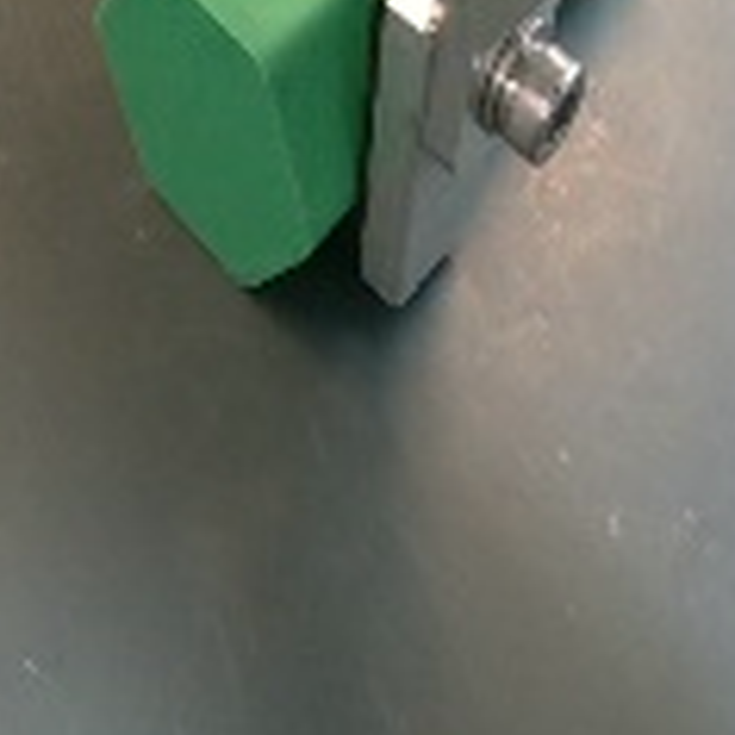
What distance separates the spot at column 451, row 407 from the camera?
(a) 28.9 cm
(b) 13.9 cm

b

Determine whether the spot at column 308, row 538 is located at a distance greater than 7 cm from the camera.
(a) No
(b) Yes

b

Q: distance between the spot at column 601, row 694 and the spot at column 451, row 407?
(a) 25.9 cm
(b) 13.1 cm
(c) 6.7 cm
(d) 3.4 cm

d

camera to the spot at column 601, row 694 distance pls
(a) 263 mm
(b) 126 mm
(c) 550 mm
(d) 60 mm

b

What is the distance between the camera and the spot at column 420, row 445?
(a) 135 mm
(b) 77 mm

a

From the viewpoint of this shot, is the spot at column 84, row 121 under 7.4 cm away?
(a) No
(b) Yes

a

